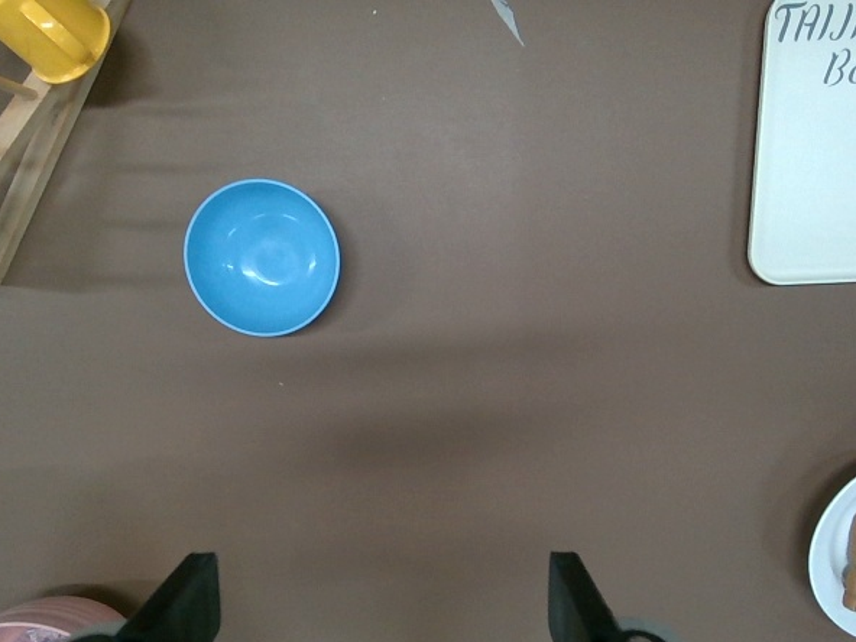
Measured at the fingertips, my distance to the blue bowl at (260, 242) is 411 millimetres.
